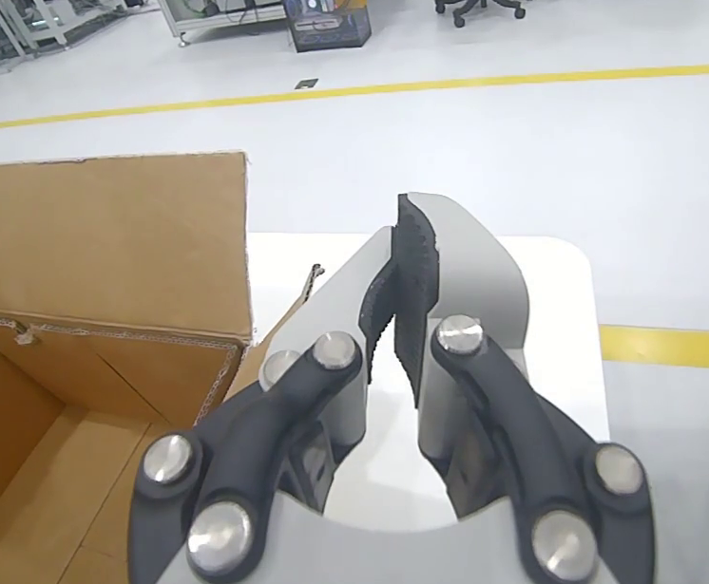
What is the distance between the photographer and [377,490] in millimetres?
384

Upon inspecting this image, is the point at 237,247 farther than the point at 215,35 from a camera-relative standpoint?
No

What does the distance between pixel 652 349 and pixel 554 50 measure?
1.727 meters

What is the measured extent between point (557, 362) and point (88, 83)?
149.24 inches

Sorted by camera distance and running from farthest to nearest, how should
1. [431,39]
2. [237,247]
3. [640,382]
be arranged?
[431,39] → [640,382] → [237,247]

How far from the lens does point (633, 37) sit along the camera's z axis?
1984 millimetres

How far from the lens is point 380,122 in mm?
1961

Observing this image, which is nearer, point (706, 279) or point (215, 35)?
point (706, 279)

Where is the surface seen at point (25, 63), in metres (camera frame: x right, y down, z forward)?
(-3.001, -2.055, 4.051)

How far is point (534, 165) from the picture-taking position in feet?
5.034

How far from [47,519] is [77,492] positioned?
0.030m

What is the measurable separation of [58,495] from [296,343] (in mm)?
476

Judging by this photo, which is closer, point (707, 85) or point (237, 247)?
point (237, 247)

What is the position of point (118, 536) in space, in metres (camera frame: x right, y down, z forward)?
(-0.196, 0.201, 0.413)

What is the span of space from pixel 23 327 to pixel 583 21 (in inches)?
110.70

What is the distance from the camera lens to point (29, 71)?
3799 millimetres

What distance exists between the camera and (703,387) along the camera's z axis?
0.922 meters

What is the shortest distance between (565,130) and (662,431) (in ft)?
3.862

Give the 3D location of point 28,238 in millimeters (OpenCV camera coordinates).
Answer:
(-241, -39, 349)

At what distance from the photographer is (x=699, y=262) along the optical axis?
1.119 m

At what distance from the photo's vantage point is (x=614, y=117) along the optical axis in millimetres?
1604

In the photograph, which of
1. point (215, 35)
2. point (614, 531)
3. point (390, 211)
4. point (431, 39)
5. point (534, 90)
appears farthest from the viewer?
point (215, 35)

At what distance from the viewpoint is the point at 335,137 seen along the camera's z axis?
195.9 cm
